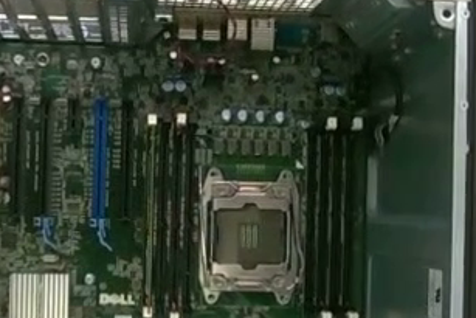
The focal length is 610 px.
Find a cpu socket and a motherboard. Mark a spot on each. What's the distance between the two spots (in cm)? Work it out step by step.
Cpu socket: pixel (251, 248), depth: about 47.0 cm
Motherboard: pixel (158, 197), depth: about 46.8 cm
Difference in the image plane: about 8.1 cm
Depth difference = 47.0 - 46.8 = 0.2 cm
Total distance = sqrt(difference in the image plane^2 + depth difference^2) = sqrt(8.1^2 + 0.2^2) = 8.1 cm
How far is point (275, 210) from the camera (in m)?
0.471
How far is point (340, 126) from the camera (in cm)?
47.1
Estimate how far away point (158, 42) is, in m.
0.471
